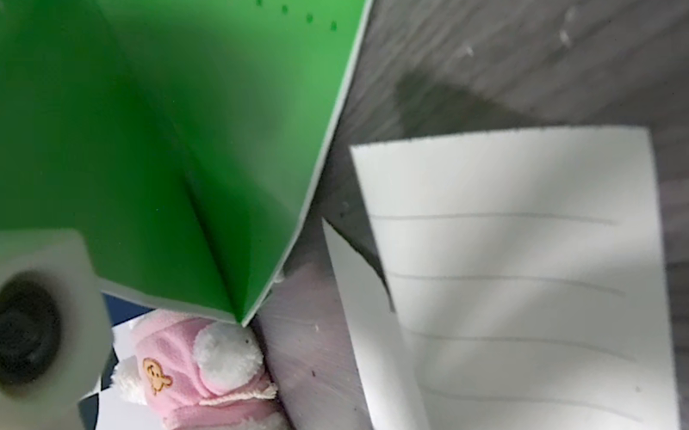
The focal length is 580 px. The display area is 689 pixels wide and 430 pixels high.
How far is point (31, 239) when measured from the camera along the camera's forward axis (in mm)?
126

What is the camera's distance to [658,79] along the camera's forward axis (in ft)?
0.189

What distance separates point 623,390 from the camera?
3.00 inches

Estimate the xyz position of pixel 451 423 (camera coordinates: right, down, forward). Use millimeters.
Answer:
(20, 36, 104)

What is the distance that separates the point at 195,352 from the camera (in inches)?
19.79

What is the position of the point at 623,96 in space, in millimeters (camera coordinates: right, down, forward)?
(33, -13, 63)

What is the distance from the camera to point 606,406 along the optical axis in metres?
0.080

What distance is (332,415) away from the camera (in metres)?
0.332

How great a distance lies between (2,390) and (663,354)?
110mm

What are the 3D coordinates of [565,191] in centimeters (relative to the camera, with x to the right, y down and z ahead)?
(3.0, -0.3, 7.6)

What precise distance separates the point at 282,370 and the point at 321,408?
105 millimetres

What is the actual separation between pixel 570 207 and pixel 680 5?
0.030m

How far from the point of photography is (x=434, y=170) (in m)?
0.091

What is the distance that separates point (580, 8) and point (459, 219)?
37mm

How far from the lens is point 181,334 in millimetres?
534

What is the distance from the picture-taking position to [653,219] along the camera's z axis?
6.5cm
